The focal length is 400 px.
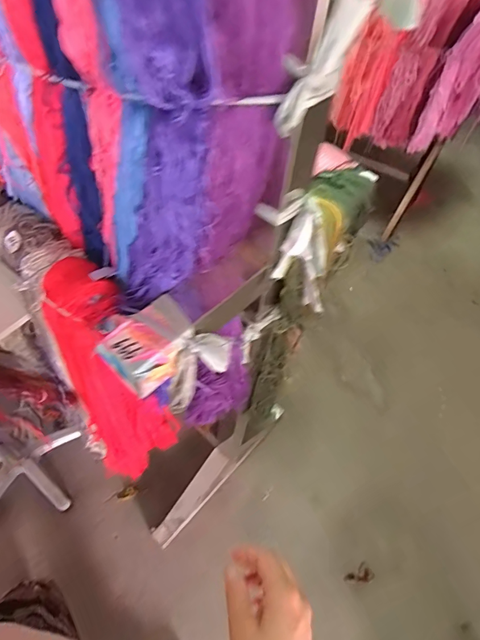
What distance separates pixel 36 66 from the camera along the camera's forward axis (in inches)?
13.06

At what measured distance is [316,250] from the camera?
434mm

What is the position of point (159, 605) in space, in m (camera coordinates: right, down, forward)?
(-0.220, 0.781, 1.089)

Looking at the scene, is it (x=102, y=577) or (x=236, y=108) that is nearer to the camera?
(x=236, y=108)

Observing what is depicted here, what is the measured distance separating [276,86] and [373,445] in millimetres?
1304

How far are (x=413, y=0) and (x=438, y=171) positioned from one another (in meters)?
2.324

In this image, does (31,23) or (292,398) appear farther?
(292,398)

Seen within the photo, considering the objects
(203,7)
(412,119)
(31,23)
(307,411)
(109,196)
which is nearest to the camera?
(203,7)

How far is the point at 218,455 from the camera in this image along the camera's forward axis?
1.106 m

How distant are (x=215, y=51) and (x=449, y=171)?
7.895 feet

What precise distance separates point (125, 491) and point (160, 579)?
10.19 inches

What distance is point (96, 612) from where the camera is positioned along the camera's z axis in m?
1.072

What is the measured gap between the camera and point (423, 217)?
212.8 cm

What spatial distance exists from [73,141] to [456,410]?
1618 millimetres

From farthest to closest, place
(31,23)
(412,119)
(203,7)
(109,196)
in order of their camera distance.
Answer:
(412,119)
(109,196)
(31,23)
(203,7)

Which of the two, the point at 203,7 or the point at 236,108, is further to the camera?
the point at 236,108

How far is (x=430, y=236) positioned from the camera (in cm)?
206.6

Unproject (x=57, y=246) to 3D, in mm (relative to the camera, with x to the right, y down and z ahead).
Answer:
(-213, -86, 467)

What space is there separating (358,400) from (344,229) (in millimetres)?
1106

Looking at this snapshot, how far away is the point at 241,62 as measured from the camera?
27.9 centimetres

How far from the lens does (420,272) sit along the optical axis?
1870mm

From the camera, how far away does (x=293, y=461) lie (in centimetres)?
129.2

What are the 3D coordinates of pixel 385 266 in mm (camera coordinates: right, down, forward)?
(667, -243, 1823)
